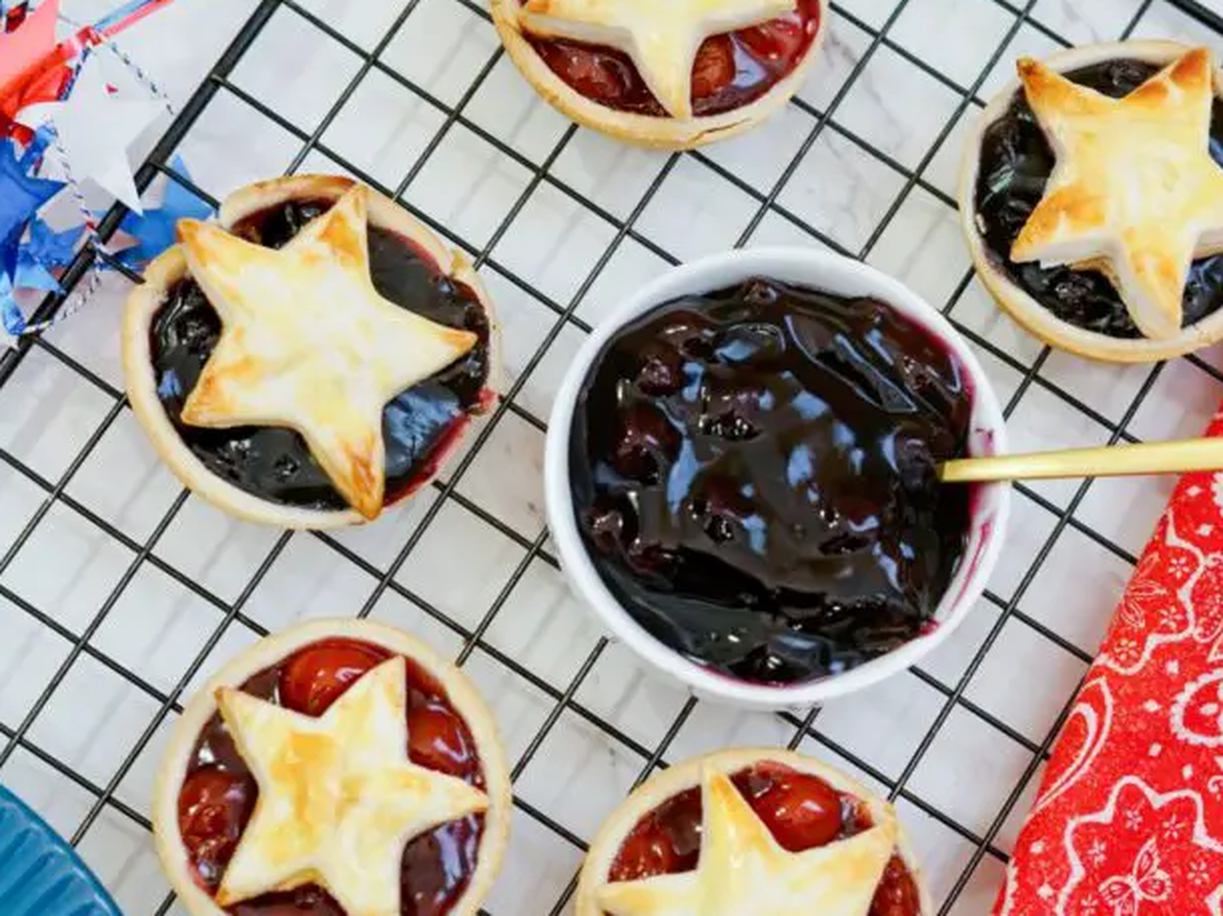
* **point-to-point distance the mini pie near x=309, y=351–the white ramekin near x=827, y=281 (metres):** 0.102
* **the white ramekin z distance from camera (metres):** 0.578
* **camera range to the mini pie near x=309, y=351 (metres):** 0.582
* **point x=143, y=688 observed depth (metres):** 0.618
